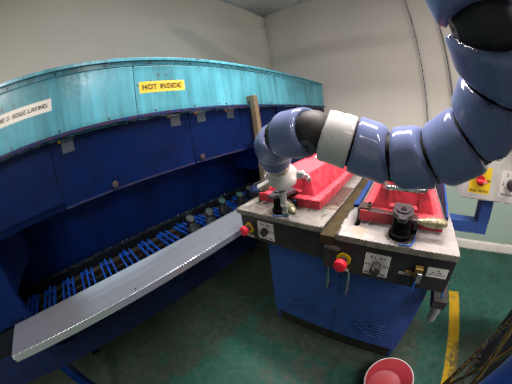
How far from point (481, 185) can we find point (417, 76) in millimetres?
1468

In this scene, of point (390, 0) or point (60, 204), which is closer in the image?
point (60, 204)

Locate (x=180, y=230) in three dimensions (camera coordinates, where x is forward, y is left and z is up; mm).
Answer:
(1268, 488, -249)

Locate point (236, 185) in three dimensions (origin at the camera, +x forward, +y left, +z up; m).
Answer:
(1.941, 0.183, 0.061)

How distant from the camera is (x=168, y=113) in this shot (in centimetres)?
77.7

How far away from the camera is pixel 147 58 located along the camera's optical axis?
645 mm

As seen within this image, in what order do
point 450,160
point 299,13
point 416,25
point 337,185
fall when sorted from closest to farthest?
1. point 450,160
2. point 337,185
3. point 416,25
4. point 299,13

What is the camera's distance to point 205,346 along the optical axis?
1.082 meters

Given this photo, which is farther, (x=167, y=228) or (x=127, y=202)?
(x=167, y=228)

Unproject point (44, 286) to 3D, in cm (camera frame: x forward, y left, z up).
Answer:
(68.4, 127.4, -56.9)

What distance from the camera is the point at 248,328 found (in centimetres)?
121.6

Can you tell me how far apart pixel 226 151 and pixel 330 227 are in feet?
2.261

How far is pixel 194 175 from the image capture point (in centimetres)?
157.7

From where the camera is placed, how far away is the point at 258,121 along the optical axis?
3.733 feet

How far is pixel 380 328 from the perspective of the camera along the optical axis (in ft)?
2.459

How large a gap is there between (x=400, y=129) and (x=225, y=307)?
1.601 metres

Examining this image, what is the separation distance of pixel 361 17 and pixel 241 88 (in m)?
1.605

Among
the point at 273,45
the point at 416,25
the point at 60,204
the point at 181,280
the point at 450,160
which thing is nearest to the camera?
the point at 450,160

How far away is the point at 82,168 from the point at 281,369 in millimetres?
1387

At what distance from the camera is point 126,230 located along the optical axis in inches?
46.79

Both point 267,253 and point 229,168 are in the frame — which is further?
point 267,253

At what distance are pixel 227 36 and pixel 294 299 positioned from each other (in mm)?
2302

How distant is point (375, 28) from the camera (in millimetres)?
1312
